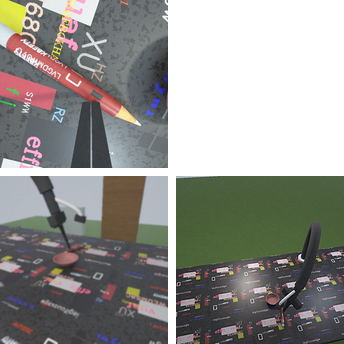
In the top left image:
Say how far the marker at pixel (57, 70) is from the spot at pixel (67, 125). Measure in m. No need to be exact. Answer: Approximately 0.06 m.
What distance is the spot at pixel (129, 109) from the camera at? Measure in m. No need to be exact. Answer: The depth is 0.13 m.
Between the spot at pixel (67, 125) and the marker at pixel (57, 70), which is at greater depth? Answer: It would be the spot at pixel (67, 125).
